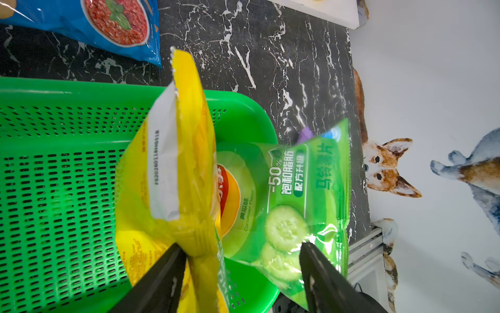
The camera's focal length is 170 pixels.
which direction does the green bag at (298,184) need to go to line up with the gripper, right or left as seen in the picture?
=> left
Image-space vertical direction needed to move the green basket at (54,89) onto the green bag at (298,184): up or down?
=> down
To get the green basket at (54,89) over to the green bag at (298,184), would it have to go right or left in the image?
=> right
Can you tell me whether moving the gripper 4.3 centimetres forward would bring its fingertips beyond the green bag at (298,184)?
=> nope
